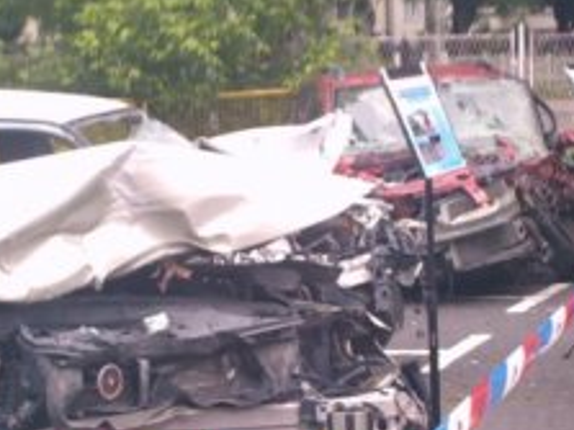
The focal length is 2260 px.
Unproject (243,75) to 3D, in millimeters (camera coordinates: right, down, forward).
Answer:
(-384, -1216, 19848)

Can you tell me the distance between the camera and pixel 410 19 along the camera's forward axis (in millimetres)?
52170

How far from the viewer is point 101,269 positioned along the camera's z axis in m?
6.26

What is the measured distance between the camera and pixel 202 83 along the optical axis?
1934 centimetres

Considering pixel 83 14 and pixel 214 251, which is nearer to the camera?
pixel 214 251

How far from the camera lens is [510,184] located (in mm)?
15865

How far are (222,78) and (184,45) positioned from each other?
0.61 m

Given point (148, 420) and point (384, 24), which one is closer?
point (148, 420)

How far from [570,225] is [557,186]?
32 centimetres

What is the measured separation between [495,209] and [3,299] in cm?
973

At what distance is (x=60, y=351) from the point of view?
19.8 ft

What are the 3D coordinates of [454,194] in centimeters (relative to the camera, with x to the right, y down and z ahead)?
(114, -14, 1550)

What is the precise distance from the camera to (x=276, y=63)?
20.2 meters

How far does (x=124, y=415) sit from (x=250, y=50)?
44.5 ft

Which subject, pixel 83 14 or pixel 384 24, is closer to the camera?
pixel 83 14

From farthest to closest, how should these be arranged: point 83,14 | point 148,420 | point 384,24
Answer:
1. point 384,24
2. point 83,14
3. point 148,420

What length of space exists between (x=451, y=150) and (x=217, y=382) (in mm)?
2670

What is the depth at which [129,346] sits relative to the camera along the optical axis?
20.1 ft

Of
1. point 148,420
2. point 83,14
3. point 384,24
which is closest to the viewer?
point 148,420

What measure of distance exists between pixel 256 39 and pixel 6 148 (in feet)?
26.7

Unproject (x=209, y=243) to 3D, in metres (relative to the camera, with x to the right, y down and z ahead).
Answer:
(-0.22, 0.08, 6.45)

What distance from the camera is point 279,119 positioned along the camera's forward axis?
1977cm

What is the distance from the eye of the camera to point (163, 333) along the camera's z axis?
20.3 ft
